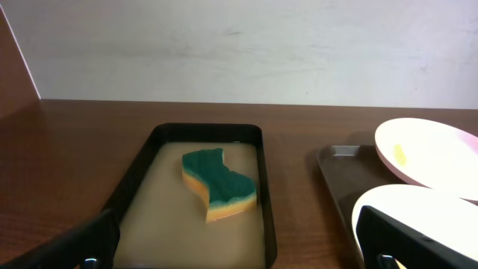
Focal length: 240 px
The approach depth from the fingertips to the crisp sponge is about 182 millimeters.
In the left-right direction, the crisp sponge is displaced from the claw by 18 millimeters to the left.
